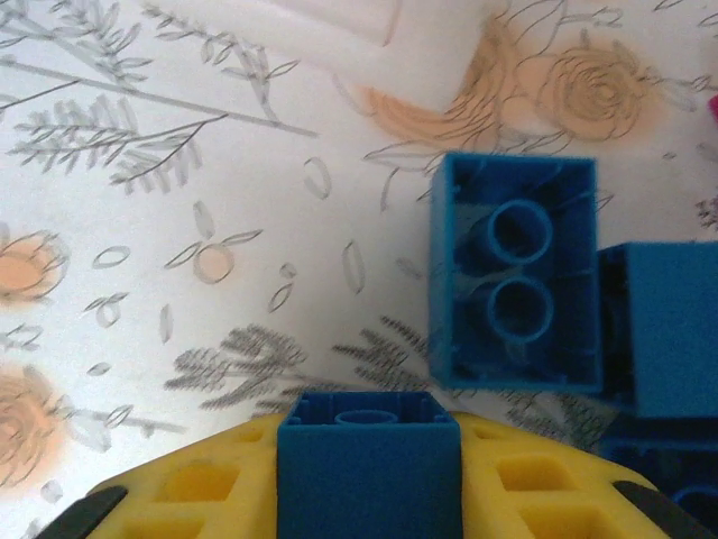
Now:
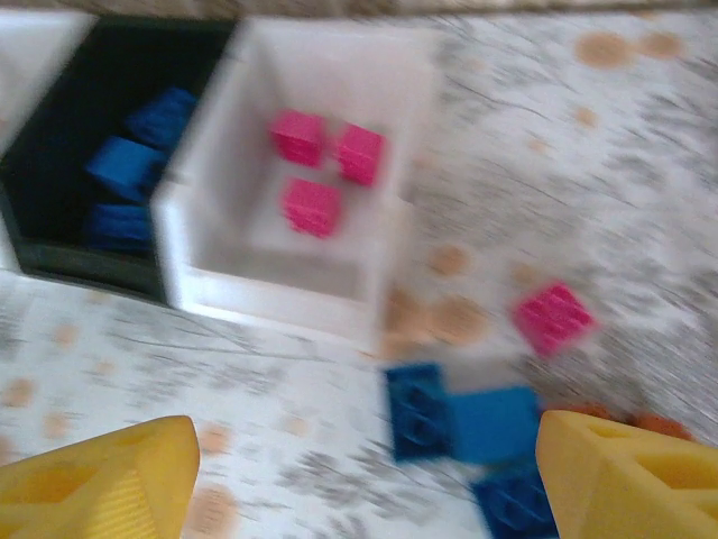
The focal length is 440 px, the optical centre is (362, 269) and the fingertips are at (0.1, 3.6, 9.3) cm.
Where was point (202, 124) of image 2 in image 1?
out of view
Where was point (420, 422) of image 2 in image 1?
[522, 292]
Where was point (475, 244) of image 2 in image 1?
out of view
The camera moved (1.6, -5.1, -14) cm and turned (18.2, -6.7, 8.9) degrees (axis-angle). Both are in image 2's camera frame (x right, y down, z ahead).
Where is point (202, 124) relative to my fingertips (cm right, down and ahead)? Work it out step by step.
Same point in image 1: out of view, so can't triangulate
Depth ≈ 24.5 cm
Right of the camera = (x - centre x) × depth / focal length = (202 - 362) × 24.5 / 440 = -8.9 cm
Down from the camera = (y - centre y) × depth / focal length = (124 - 269) × 24.5 / 440 = -8.1 cm
Offset = (right, down, depth) - fingertips = (-8.9, -8.1, 24.5) - (0.1, 3.6, 9.3) = (-9.0, -11.7, 15.2) cm
Between the fingers? no
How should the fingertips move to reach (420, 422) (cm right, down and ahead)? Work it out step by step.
Same point in image 1: (522, 292)
Lens distortion: small
With the camera's turn undone = (522, 292) rotated by (-18.2, 6.7, -8.9) degrees = (609, 411)
Parallax in x = 609 - 420 = 189 px
Pixels from centre = 609 - 362 = 247 px
Depth = (focal length × move right - pixels from centre × move ahead) / parallax = (440 × 1.6 - 247 × (-14)) / 189 = (704 - (-3458)) / 189 = 4162 / 189 = 22.0 cm
Right of the camera = (x - centre x) × depth / focal length = (420 - 362) × 22.0 / 440 = 2.9 cm
Down from the camera = (y - centre y) × depth / focal length = (422 - 269) × 22.0 / 440 = 7.7 cm
Offset = (right, down, depth) - fingertips = (2.9, 7.7, 22.0) - (0.1, 3.6, 9.3) = (2.8, 4.1, 12.7) cm
Between the fingers? no
